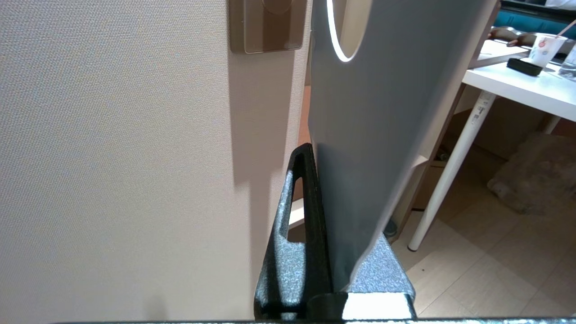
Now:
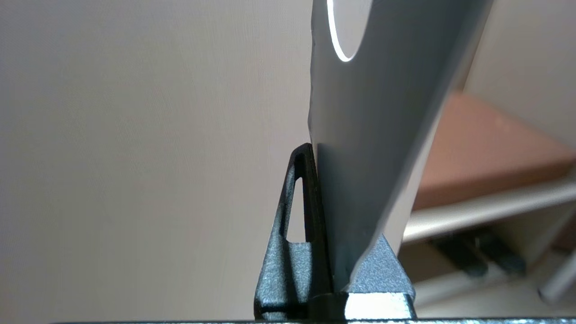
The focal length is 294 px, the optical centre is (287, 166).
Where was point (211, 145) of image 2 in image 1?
[34, 144]
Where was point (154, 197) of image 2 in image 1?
out of view
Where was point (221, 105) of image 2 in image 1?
[38, 92]
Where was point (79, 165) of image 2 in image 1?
out of view
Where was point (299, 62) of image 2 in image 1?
[137, 40]
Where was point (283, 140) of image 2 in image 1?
[135, 132]
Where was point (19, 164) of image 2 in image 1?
out of view
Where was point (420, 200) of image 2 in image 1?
hidden
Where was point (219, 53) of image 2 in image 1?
[18, 24]
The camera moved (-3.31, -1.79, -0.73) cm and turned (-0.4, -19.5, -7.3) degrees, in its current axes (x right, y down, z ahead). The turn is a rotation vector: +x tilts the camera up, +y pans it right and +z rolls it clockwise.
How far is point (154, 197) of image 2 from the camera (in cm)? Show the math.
In image 1: out of view, so can't triangulate
Depth ≈ 30.1 cm
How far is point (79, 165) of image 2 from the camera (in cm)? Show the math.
In image 1: out of view, so can't triangulate
Depth ≈ 25.9 cm
